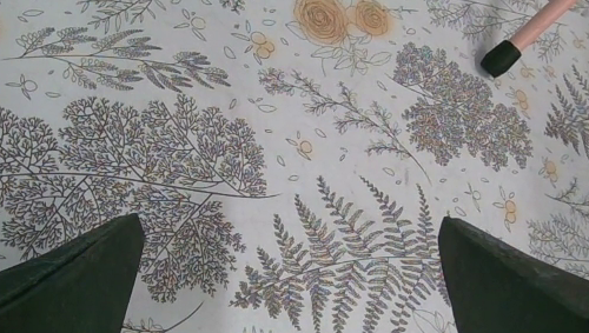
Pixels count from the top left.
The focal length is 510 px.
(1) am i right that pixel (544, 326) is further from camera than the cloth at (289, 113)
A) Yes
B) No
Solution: B
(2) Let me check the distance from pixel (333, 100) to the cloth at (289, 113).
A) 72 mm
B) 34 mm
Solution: B
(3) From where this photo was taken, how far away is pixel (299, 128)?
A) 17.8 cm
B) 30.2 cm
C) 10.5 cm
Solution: B
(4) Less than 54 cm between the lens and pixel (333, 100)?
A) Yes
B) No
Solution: A
